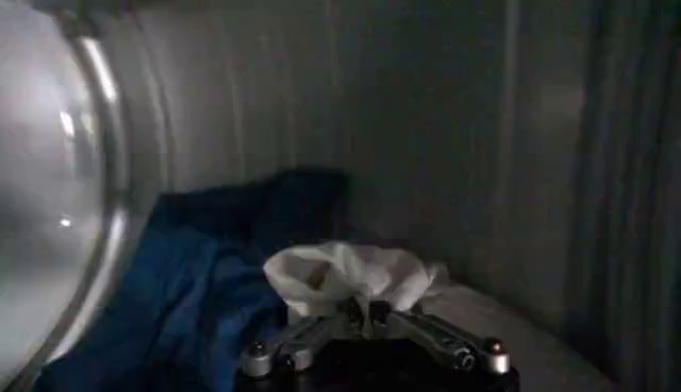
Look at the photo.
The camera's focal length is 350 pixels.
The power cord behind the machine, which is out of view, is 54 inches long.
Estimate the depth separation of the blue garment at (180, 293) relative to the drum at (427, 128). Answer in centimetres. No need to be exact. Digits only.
9
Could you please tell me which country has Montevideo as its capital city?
Montevideo is the capital of Uruguay.
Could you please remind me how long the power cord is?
54 inches
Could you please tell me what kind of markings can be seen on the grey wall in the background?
Faint vertical lines
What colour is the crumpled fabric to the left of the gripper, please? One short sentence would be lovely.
The crumpled fabric is dark blue.
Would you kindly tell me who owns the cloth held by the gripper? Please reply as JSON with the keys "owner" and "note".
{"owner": null, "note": "The photo can't show who owns the cloth, so I can't tell."}
